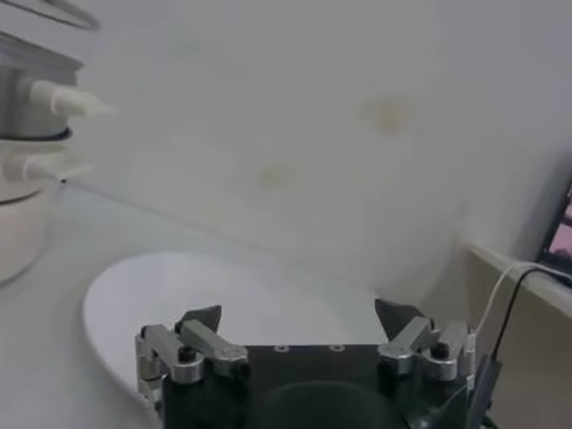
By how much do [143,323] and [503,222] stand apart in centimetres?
69.0

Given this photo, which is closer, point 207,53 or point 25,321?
point 25,321

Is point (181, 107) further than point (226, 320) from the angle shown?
Yes

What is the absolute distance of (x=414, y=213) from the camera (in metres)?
0.741

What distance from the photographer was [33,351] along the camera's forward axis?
305 millimetres

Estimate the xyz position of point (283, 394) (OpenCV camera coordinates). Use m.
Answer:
(-0.001, 0.063, 0.134)

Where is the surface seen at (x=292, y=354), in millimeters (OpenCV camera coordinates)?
(3, 59, 160)

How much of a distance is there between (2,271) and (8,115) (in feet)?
0.483

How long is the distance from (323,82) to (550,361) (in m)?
0.711

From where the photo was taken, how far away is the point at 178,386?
0.462 ft

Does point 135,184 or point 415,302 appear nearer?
point 135,184

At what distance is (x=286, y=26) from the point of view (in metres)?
0.658

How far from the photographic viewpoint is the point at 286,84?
2.225 feet

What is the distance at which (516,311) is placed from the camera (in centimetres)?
74.6

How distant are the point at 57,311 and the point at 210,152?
15.88 inches

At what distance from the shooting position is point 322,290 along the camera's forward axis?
25.51 inches

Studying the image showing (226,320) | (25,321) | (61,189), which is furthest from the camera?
(61,189)

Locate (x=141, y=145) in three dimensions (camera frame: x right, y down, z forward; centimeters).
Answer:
(-26.0, -12.4, 68.9)

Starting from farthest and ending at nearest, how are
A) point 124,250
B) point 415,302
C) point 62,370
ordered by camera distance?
point 415,302 > point 124,250 > point 62,370

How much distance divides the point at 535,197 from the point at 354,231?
1.176 feet

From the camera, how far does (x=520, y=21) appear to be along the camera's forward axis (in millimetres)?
672

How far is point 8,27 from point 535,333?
1.118 m

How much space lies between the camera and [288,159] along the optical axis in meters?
0.706
